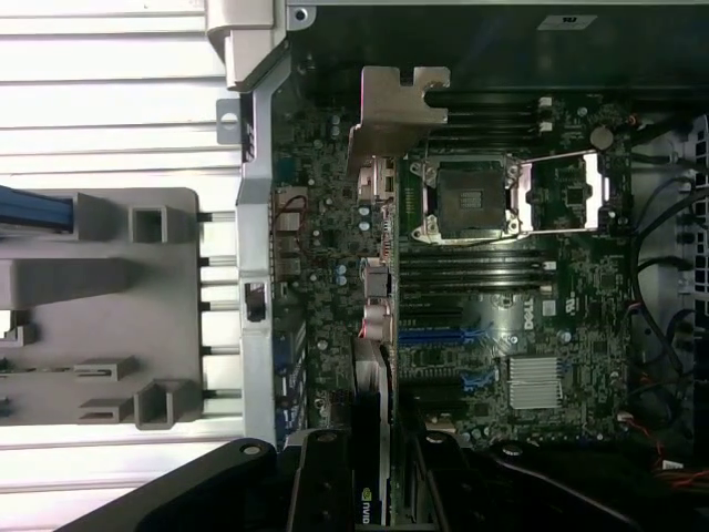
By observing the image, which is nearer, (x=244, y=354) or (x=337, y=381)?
(x=244, y=354)

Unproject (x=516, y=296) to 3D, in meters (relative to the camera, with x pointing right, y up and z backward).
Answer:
(0.141, -0.022, -0.376)

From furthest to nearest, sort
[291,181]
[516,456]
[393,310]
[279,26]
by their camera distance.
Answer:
[291,181] → [279,26] → [393,310] → [516,456]

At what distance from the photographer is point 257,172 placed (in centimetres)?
23.5

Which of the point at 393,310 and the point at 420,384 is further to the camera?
the point at 420,384

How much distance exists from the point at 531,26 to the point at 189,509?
29.9 centimetres

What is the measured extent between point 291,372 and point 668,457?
329 millimetres

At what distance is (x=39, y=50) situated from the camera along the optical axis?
0.379 metres

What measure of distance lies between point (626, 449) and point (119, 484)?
17.90 inches

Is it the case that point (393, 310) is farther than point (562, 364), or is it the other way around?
point (562, 364)

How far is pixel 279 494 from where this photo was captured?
0.095m

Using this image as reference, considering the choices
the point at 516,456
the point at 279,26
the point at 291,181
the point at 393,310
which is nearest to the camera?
the point at 516,456

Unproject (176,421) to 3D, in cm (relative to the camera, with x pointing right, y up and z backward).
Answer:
(-14.7, -12.5, -35.9)

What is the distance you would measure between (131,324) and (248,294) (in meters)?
0.219

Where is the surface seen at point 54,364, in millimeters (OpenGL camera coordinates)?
(-263, -82, -380)

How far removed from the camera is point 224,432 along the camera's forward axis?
1.290 ft

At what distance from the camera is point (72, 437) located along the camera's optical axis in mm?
390

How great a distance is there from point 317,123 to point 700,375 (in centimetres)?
36.6

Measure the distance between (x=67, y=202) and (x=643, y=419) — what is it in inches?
20.32

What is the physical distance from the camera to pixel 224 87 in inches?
15.06

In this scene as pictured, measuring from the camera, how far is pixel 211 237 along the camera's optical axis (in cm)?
38.9

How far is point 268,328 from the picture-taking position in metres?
0.223

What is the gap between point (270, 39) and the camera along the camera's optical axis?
0.220m
